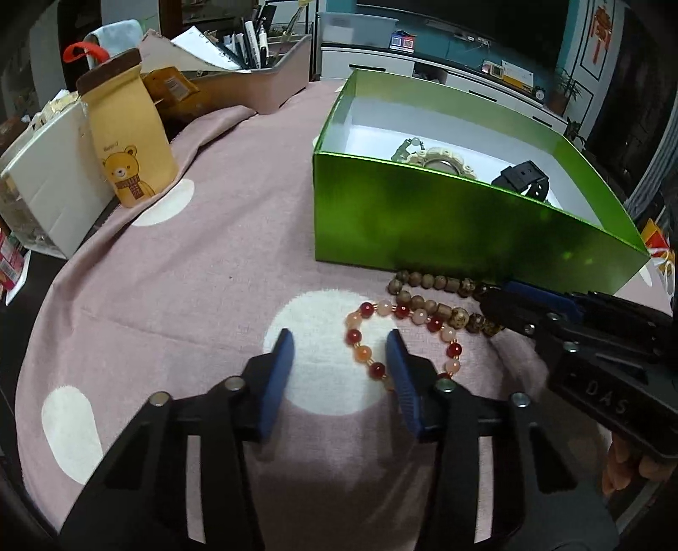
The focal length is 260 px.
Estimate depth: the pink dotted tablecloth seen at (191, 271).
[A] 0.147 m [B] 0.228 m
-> [A] 0.147 m
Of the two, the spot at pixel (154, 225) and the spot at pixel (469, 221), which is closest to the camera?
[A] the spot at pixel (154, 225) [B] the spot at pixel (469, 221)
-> [B] the spot at pixel (469, 221)
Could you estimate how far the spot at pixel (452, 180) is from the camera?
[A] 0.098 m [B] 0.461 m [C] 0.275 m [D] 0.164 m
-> [A] 0.098 m
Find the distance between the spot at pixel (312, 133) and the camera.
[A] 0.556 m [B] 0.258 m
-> [B] 0.258 m
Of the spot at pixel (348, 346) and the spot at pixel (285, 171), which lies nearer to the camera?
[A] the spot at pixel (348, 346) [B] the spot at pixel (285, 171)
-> [A] the spot at pixel (348, 346)
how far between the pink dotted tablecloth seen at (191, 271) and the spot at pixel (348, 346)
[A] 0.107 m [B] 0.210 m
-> [A] 0.107 m
